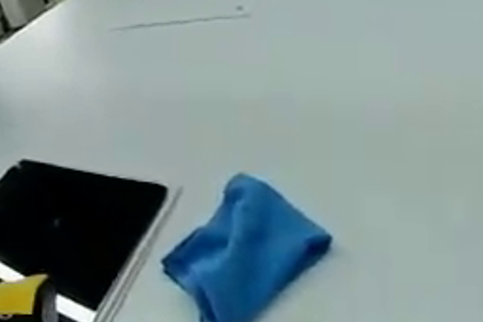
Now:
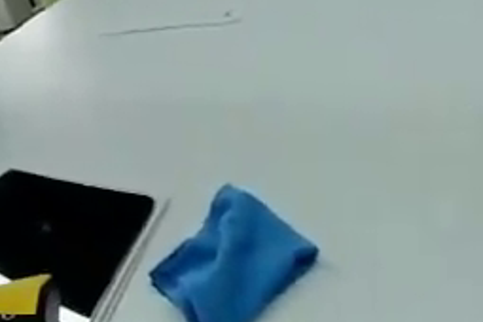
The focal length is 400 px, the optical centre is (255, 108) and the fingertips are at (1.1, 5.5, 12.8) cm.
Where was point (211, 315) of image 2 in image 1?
[222, 301]
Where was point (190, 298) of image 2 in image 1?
[201, 285]
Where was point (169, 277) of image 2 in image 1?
[181, 264]
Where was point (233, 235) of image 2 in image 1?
[245, 224]
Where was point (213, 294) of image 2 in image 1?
[224, 281]
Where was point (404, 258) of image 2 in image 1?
[416, 248]
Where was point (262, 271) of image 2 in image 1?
[274, 259]
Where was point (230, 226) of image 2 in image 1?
[242, 214]
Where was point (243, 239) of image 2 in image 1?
[255, 228]
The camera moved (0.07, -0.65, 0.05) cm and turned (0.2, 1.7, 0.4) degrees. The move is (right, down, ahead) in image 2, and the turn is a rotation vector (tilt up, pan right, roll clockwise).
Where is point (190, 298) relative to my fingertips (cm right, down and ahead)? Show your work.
Match in image 1: (201, 285)
Lens distortion: too large to triangulate
Depth by eye ≈ 20.6 cm
Right of the camera ≈ -3.7 cm
Down from the camera ≈ 10.8 cm
From the fingertips = (right, down, depth) - fingertips = (-3.7, 10.8, 20.6) - (1.1, 5.5, 12.8) = (-4.8, 5.3, 7.8) cm
Would closing now pinch that exact spot? no
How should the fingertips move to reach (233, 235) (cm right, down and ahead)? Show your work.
Match in image 1: (245, 224)
Lens distortion: too large to triangulate
Depth by eye ≈ 23.8 cm
Right of the camera ≈ -1.3 cm
Down from the camera ≈ 7.9 cm
From the fingertips = (right, down, depth) - fingertips = (-1.3, 7.9, 23.8) - (1.1, 5.5, 12.8) = (-2.4, 2.4, 11.0) cm
Would closing now pinch that exact spot? no
